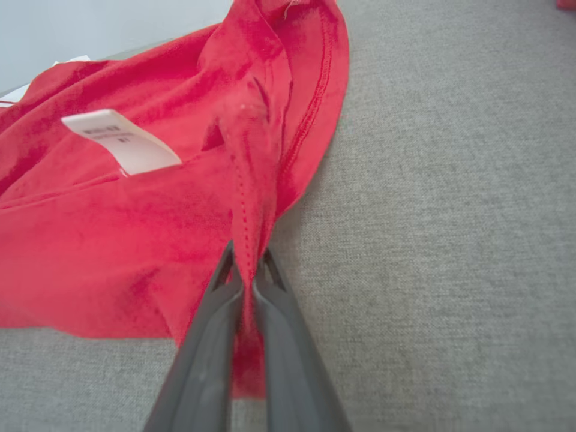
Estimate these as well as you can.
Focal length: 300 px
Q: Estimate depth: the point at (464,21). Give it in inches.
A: about 8 in
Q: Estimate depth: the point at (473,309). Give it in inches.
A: about 4 in
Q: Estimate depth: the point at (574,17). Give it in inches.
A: about 8 in
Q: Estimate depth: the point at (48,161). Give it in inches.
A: about 7 in
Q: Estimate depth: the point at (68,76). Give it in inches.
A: about 9 in
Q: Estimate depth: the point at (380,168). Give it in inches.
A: about 6 in
